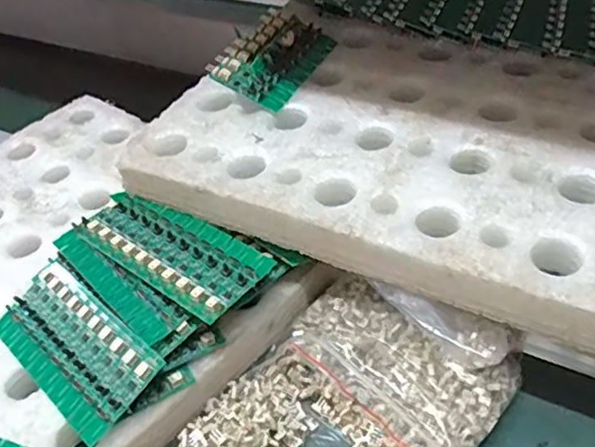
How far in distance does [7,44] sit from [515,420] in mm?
1334

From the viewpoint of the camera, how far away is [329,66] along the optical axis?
1.686ft

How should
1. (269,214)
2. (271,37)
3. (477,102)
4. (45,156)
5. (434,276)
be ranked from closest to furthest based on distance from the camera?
(434,276), (269,214), (477,102), (271,37), (45,156)

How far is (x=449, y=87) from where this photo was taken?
1.566 ft

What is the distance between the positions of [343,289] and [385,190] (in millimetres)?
86

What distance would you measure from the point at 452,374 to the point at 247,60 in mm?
286

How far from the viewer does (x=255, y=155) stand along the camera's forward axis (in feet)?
1.454

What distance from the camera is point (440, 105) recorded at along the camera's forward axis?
0.463 metres

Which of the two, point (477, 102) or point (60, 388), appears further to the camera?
point (477, 102)

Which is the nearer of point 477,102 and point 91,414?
point 91,414

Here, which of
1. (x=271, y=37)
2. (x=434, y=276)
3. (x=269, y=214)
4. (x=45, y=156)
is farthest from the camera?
(x=45, y=156)

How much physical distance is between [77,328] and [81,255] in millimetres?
64

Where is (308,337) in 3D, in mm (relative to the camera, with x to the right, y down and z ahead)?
(8, 80, 432)

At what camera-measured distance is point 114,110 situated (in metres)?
0.646

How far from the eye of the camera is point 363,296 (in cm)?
43.2

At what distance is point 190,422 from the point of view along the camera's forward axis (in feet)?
1.309

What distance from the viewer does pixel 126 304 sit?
412 millimetres

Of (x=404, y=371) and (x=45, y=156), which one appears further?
(x=45, y=156)

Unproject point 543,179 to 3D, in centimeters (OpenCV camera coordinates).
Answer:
(15.7, -2.8, 39.5)

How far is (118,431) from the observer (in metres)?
0.369

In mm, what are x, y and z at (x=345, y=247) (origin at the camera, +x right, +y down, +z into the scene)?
(30, 15, 386)

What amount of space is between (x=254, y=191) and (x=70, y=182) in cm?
23.2

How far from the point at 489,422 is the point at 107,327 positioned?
0.245 m
